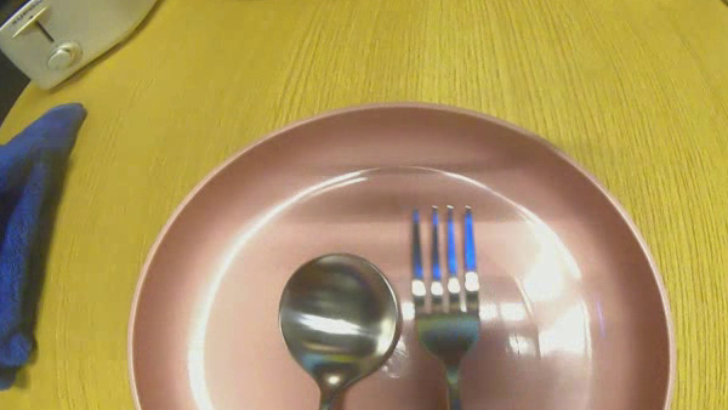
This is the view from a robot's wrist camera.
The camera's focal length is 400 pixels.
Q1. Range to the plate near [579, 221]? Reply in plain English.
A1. As far as I can tell, the plate near [579, 221] is 5.5in from the camera.

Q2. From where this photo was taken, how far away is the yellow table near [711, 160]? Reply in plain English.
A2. Measured from the camera, the yellow table near [711, 160] is 6.5in away.

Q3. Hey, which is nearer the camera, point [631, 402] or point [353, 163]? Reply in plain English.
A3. Out of point [631, 402] and point [353, 163], closest to the camera is point [631, 402].

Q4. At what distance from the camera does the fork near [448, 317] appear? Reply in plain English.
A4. The camera is separated from the fork near [448, 317] by 5.5in.

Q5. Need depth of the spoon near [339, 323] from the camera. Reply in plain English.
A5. The distance between the lens and the spoon near [339, 323] is 5.4in.

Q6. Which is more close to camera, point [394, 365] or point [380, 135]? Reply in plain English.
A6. Of point [394, 365] and point [380, 135], nearest the camera position is point [394, 365].

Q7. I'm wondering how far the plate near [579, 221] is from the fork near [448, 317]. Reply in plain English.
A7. The direct distance between the fork near [448, 317] and the plate near [579, 221] works out to 2.7in.

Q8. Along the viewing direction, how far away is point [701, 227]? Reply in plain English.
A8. The depth of point [701, 227] is 5.8in.

